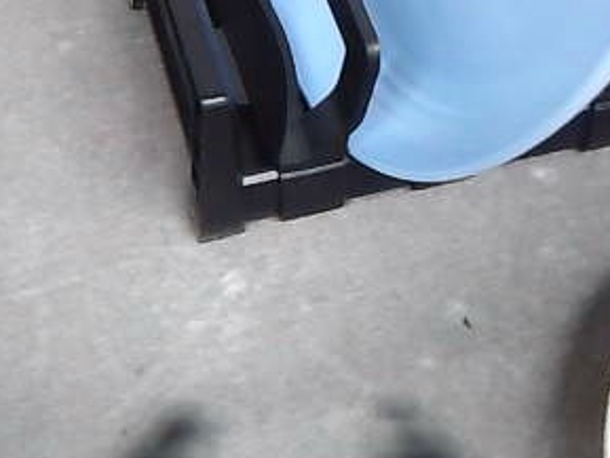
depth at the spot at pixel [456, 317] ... 13.0 inches
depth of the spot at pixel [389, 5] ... 13.7 inches
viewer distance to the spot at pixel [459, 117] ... 12.0 inches
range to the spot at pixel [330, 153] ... 12.8 inches
